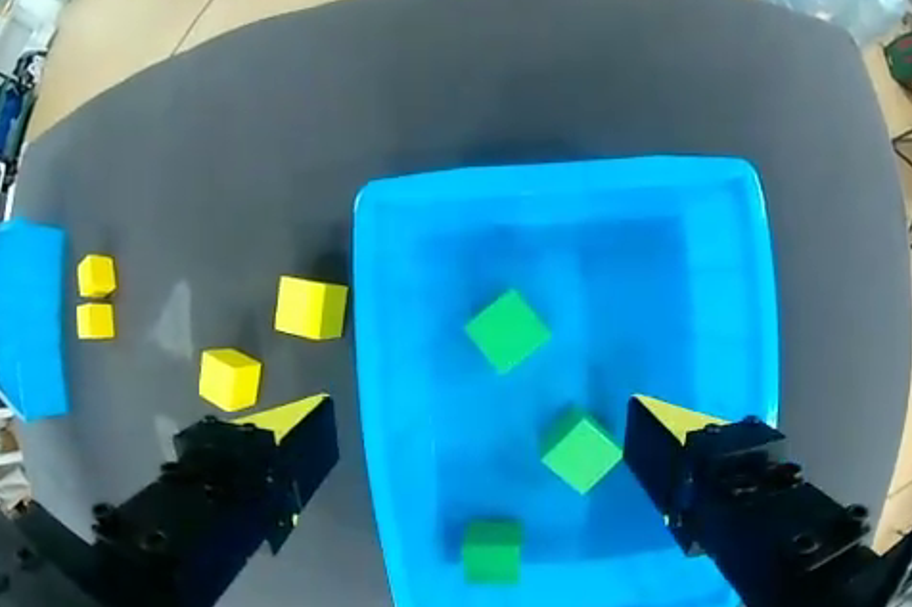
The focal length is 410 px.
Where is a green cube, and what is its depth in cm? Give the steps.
Position in the image: (506, 330)
Opposite edges: (482, 351), (534, 311)
Apparent span = sqrt((534 - 482)**2 + (351 - 311)**2) = 66 px
True span ~ 2.9 cm
Distance = focal length * true span / apparent span = 410 * 2.9 / 66 = 18.0 cm
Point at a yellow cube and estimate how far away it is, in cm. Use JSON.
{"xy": [311, 311], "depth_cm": 19.6}
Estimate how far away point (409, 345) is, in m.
0.195
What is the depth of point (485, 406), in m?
0.209
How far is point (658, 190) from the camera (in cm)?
15.5
